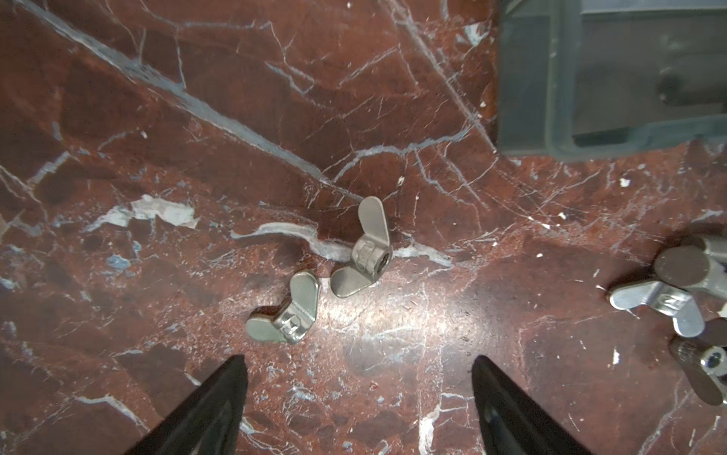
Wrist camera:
The camera sees the spot at (353, 41) at a depth of 0.128 m.
The camera sees the spot at (435, 316) at a depth of 0.159 m.
The camera sees the spot at (320, 217) at a depth of 0.142 m.
The camera sees the spot at (282, 77) at a depth of 0.128 m.
